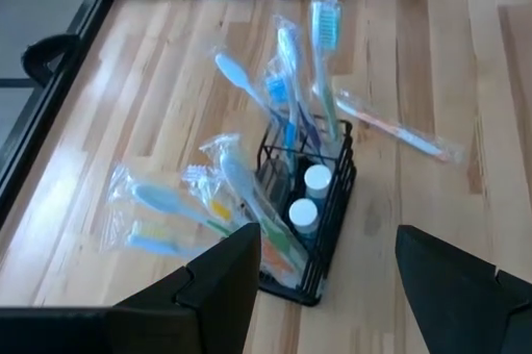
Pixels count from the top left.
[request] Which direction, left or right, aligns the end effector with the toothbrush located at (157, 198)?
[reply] The toothbrush located at (157, 198)? left.
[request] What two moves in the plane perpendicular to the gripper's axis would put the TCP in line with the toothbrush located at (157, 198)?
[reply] You'd move 0.097 m to the left and 0.023 m down.
